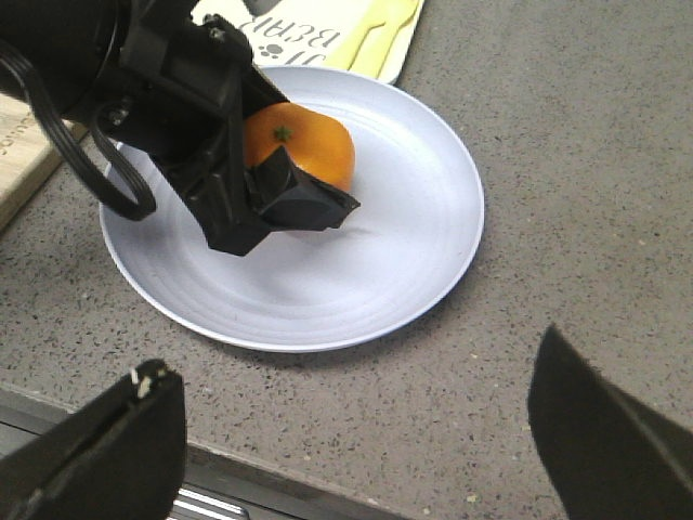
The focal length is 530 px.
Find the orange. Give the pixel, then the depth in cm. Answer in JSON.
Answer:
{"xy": [315, 146], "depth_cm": 29.4}

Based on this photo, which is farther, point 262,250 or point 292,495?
point 262,250

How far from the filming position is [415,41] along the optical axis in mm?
467

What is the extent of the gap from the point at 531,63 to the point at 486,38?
4.7cm

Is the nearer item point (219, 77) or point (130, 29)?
point (130, 29)

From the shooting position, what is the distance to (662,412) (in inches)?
11.11

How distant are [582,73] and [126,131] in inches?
15.27

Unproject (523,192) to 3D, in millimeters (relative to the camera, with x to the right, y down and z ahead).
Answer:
(125, -38, 371)

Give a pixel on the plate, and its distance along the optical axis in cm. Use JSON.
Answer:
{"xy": [401, 249], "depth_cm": 32.7}

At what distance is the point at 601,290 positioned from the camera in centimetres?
32.5

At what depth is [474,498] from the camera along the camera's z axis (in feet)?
0.82

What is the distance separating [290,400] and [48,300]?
146 millimetres

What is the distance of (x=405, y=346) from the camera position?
0.29 metres

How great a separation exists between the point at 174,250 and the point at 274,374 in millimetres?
100

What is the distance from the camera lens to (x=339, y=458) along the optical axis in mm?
255

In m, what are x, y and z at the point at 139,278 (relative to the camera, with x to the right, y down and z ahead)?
(-0.106, 0.016, 0.277)

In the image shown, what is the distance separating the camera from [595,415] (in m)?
0.09

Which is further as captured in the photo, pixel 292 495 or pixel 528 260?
pixel 528 260

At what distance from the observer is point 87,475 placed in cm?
7.9
